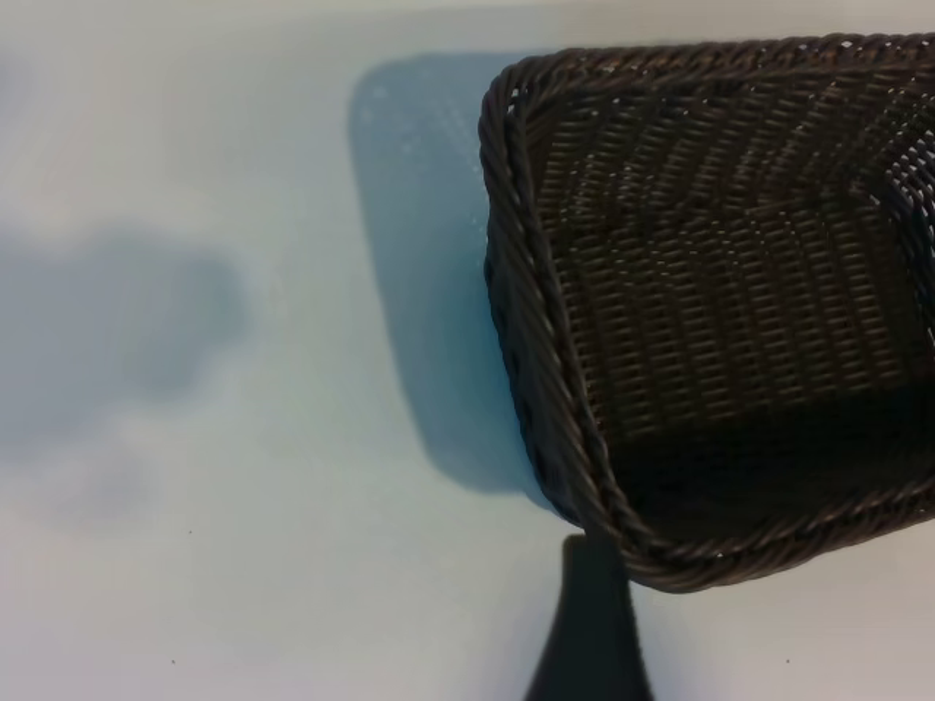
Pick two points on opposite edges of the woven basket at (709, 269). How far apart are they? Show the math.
True size ≈ 22.2 cm
Opposite edges: (705, 45), (727, 584)
Size in the image = √((727 - 705)² + (584 - 45)²) = 539 px
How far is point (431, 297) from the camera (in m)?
0.38
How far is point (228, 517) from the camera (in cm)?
33.2
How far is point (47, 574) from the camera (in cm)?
30.6
